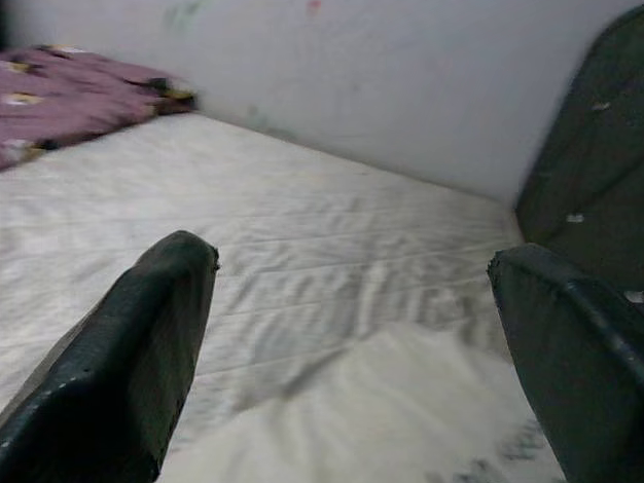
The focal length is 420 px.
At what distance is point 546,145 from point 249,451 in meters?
1.024

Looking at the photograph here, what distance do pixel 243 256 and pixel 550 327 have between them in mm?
702

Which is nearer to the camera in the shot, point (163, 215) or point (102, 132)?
point (163, 215)

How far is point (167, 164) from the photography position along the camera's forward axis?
100.6 centimetres

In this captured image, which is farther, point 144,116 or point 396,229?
point 144,116

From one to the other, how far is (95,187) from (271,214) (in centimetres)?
36.4

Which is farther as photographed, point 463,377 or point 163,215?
point 163,215

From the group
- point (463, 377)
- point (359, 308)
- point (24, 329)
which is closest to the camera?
point (463, 377)

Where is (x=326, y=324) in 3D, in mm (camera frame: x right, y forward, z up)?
(7, 649, -127)

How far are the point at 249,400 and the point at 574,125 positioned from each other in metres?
0.860

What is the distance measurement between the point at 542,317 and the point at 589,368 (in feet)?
0.047

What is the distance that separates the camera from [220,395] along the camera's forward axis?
0.509 metres

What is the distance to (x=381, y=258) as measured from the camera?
32.82 inches

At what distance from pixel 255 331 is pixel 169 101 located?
95.9cm

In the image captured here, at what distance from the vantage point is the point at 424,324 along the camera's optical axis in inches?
27.20

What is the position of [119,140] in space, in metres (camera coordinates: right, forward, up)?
(-0.523, 1.079, 0.263)

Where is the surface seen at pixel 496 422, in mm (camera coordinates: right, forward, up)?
(145, 350, -151)

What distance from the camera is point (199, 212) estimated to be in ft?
2.795

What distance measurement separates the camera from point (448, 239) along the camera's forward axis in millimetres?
938

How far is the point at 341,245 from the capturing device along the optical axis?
84.7 cm

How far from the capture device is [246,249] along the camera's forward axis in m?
0.775

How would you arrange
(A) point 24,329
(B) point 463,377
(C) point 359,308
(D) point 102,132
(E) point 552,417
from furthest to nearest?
(D) point 102,132
(C) point 359,308
(A) point 24,329
(B) point 463,377
(E) point 552,417

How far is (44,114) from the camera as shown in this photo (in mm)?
1043
